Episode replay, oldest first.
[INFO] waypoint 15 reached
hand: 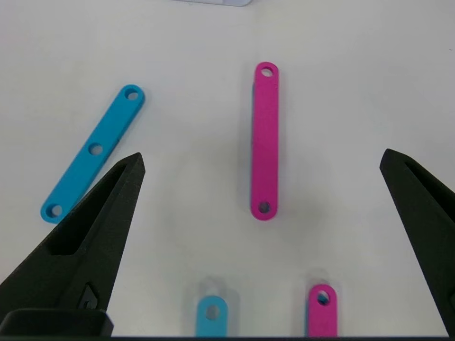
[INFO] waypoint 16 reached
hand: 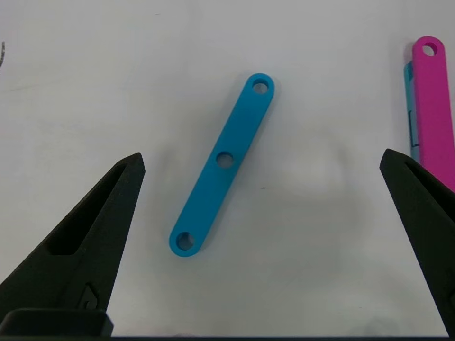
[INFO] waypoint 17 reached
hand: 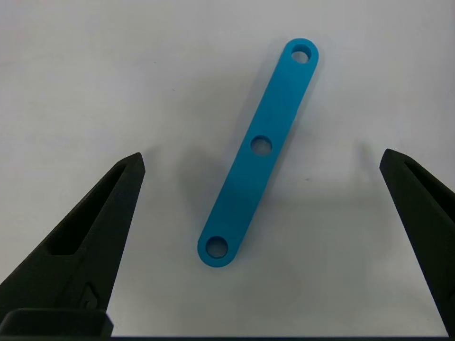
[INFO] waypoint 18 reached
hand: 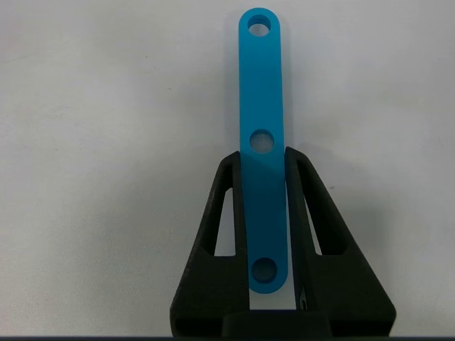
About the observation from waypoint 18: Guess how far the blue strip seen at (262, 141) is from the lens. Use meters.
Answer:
0.130 m
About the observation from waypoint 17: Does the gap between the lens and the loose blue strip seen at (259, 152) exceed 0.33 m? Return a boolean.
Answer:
false
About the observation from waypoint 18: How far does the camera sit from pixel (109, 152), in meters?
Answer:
0.134 m
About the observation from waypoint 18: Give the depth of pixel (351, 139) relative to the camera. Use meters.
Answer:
0.132 m
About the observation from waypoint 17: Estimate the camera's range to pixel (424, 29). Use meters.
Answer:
0.162 m
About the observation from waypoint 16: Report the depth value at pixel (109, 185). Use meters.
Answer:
0.109 m
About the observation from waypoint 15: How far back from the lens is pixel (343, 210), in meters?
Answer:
0.236 m
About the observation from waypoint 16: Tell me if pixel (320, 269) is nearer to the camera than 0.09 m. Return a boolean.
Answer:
false
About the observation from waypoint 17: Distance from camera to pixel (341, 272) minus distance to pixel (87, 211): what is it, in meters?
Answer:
0.045 m
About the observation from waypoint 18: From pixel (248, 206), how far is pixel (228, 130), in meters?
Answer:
0.034 m
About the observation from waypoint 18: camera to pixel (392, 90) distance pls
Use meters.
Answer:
0.135 m
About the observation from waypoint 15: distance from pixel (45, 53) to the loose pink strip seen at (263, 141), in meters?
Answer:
0.191 m
